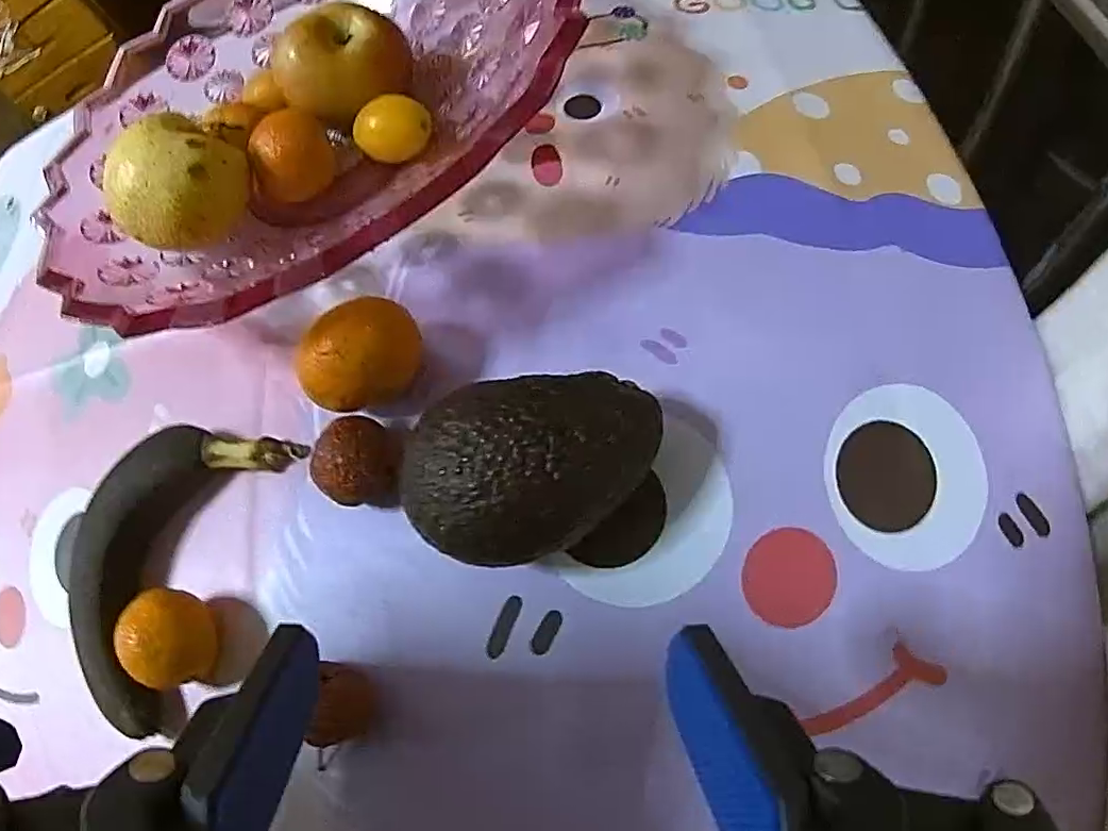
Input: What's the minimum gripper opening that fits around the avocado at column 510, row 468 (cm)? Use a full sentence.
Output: For the avocado at column 510, row 468, the width is 5 cm.
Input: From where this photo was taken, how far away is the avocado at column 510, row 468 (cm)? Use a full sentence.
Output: The depth of the avocado at column 510, row 468 is 17 cm.
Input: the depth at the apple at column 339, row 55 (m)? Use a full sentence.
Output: Looking through the camera, the apple at column 339, row 55 is about 0.24 m away.
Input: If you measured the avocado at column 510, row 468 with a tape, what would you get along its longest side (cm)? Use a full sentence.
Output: Measured along its longest side, the avocado at column 510, row 468 is about 7 cm.
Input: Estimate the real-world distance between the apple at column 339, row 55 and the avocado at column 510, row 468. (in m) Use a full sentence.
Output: The segment joining the apple at column 339, row 55 and the avocado at column 510, row 468 has a length of 0.21 m.
